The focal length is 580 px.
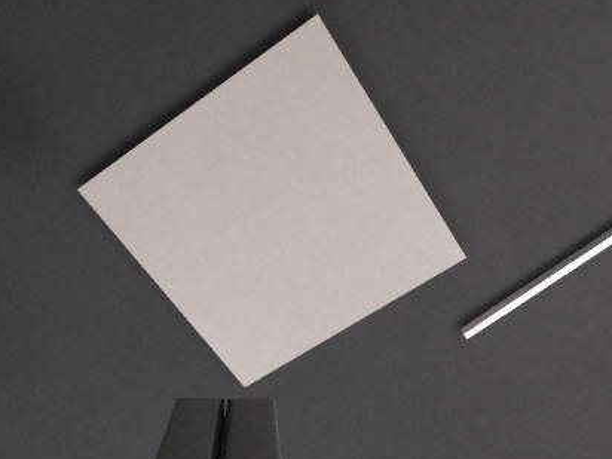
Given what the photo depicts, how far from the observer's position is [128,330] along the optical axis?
0.742ft

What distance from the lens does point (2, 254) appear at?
21.3cm

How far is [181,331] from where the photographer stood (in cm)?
22.7

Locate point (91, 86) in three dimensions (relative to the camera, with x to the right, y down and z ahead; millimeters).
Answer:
(-73, -48, 194)

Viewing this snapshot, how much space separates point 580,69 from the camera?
7.90 inches

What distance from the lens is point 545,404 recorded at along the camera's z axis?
0.247m

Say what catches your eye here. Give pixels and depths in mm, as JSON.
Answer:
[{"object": "tile", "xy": [277, 207], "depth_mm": 207}]

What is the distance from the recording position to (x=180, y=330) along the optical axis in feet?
0.745

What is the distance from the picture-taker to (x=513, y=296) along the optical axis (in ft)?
0.739

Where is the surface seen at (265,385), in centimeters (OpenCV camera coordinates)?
(-1.7, 6.5, 23.8)

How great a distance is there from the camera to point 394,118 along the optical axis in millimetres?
203
